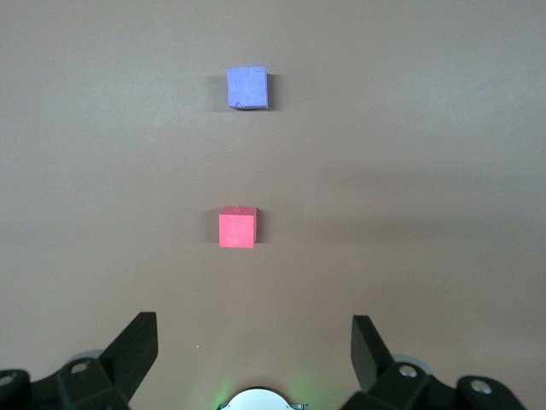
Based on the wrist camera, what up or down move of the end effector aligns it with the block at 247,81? Just 229mm up.
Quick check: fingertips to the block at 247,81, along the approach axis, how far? 374mm along the approach axis.
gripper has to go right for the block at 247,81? no
